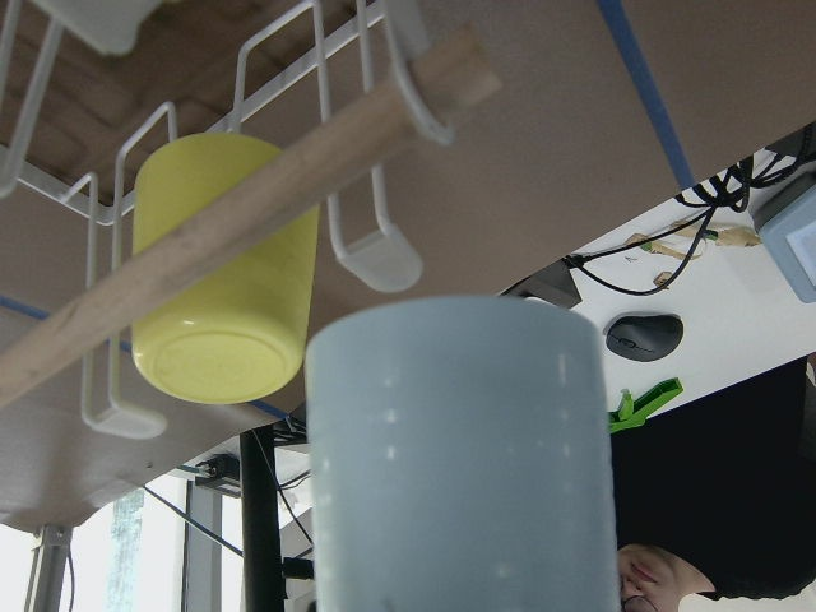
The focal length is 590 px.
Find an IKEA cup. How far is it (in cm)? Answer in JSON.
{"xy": [460, 421], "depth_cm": 10.2}
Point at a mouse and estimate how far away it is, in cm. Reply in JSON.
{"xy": [635, 337], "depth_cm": 74.5}
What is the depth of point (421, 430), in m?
0.102
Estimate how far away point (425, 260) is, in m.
0.427
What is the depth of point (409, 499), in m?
0.100
